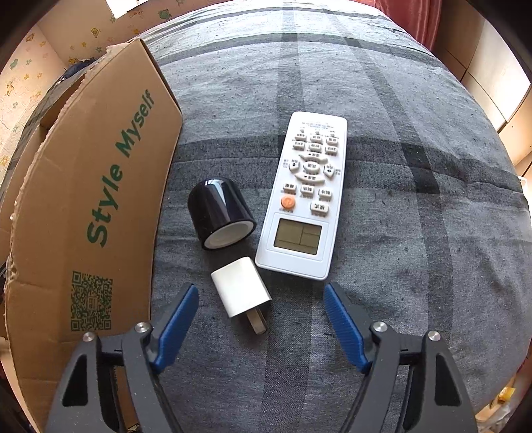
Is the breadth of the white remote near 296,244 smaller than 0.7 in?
no
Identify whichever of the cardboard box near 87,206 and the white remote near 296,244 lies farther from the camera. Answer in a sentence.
Depth comparison of the cardboard box near 87,206 and the white remote near 296,244: the farther is the white remote.
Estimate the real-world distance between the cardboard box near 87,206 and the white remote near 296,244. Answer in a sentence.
The straight-line distance between the cardboard box near 87,206 and the white remote near 296,244 is 0.126 m.
